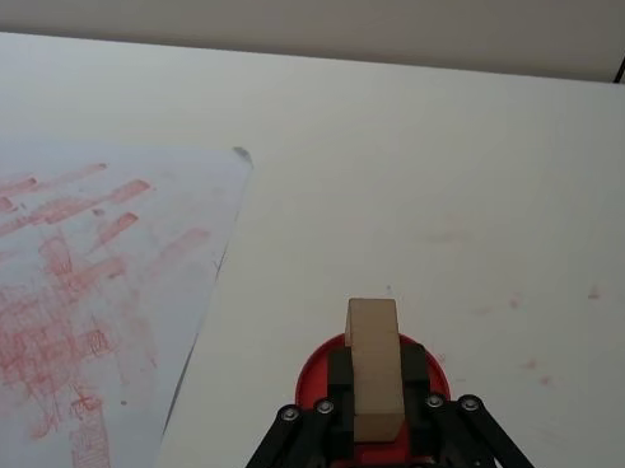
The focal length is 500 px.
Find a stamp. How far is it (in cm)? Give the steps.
Pixel: (376, 365)
Edge pixels: (369, 299), (380, 441)
Span in pixels = √((380 − 369)² + (441 − 299)²) = 142 px
Physical span ≈ 4.6 cm
Distance from the camera = focal length × physical span / span in pixels = 500 × 4.6 / 142 = 16.2 cm
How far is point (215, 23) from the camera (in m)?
0.406
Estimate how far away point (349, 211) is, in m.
0.297
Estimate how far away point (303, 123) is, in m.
0.348
